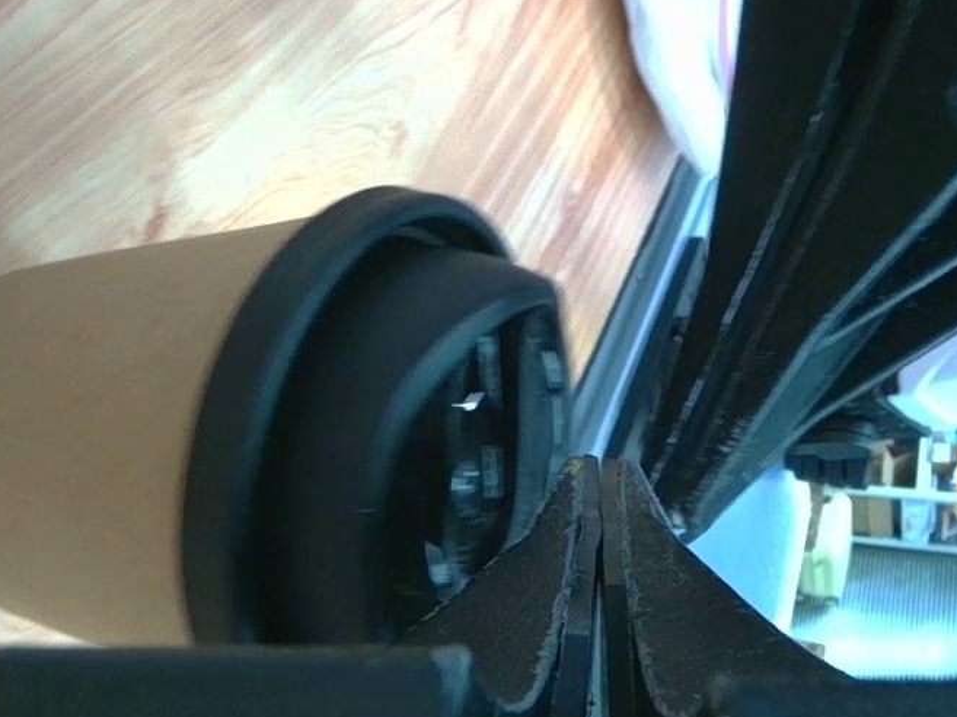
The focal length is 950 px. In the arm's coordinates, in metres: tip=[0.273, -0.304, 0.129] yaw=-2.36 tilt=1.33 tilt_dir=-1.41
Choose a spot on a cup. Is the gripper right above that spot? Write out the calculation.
Cup: pixel (66, 430)
Where the gripper would land: (56, 455)
Error right in the image: about -0.045 m
Error up in the image: about 0.008 m
Image right, in the arm's axes = (cos(yaw), sin(yaw)) = (cos(-2.36), sin(-2.36)) = (-0.710, -0.704)
Image up, in the arm's axes = (-sin(yaw), cos(yaw)) = (0.704, -0.710)
Move = error right * image right + error up * image up = -0.045 * (-0.710, -0.704) + 0.008 * (0.704, -0.710) = (0.038, 0.026) m
Goal = tip + move = (0.273, -0.304) + (0.038, 0.026) = (0.311, -0.278) m
Distance to move = sqrt(0.038^2 + 0.026^2) = 0.046 m
Lined up (within 0.02 m)? 0.046 >= 0.02, so no
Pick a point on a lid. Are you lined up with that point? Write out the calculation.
Lid: pixel (394, 421)
Where the gripper would land: (56, 455)
Error right in the image: about -0.039 m, ignoring height (the point only appears right of the landing spot because of the viewpoint)
Error up in the image: about 0.010 m
Image right, in the arm's axes = (cos(yaw), sin(yaw)) = (cos(-2.36), sin(-2.36)) = (-0.710, -0.704)
Image up, in the arm's axes = (-sin(yaw), cos(yaw)) = (0.704, -0.710)
Move = error right * image right + error up * image up = -0.039 * (-0.710, -0.704) + 0.010 * (0.704, -0.710) = (0.035, 0.020) m
Goal = tip + move = (0.273, -0.304) + (0.035, 0.020) = (0.308, -0.284) m
Distance to move = sqrt(0.035^2 + 0.020^2) = 0.040 m
Lined up (within 0.02 m)? 0.040 >= 0.02, so no
